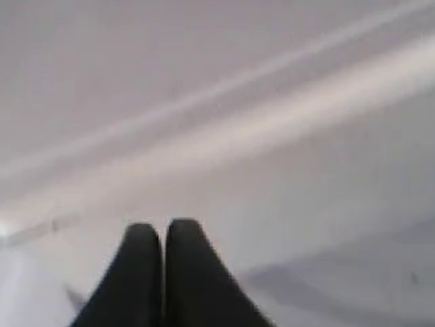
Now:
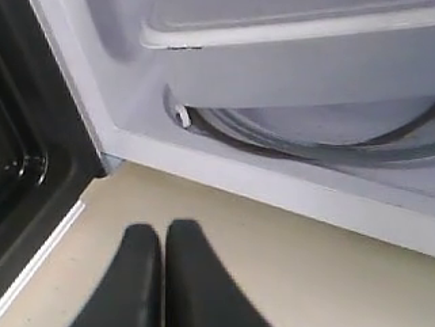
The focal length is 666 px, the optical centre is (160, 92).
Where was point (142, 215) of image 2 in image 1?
out of view
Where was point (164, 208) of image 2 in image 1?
out of view
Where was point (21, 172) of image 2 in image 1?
out of view
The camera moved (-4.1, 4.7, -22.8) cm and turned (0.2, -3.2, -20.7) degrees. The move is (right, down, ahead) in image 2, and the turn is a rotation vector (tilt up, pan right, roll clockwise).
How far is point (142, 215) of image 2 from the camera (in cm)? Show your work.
In image 1: out of view, so can't triangulate
Estimated depth ≈ 44.8 cm
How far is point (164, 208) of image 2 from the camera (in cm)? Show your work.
In image 1: out of view, so can't triangulate
Estimated depth ≈ 44.8 cm
